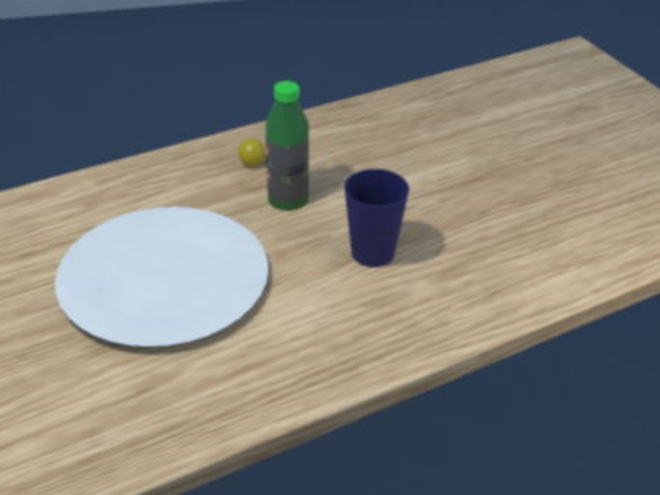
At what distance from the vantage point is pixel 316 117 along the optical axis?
1.475 metres

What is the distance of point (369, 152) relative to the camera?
1405 millimetres

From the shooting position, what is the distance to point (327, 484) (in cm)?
193.1

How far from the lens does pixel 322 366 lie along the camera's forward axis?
1.079 metres

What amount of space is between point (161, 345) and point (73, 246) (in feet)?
0.701

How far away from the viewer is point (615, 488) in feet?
6.334

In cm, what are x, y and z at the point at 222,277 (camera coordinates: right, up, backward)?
(-13.2, -3.6, -118.6)

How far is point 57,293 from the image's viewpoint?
1142 mm

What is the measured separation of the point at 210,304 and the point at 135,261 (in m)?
0.128

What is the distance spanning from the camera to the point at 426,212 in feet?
4.262

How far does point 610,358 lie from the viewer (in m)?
2.208

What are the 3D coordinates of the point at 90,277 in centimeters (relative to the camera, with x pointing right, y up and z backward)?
(-28.9, -3.6, -117.5)

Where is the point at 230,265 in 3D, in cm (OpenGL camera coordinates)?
(-12.2, -2.2, -119.8)

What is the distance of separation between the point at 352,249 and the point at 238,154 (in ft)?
0.837

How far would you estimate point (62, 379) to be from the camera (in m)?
1.059
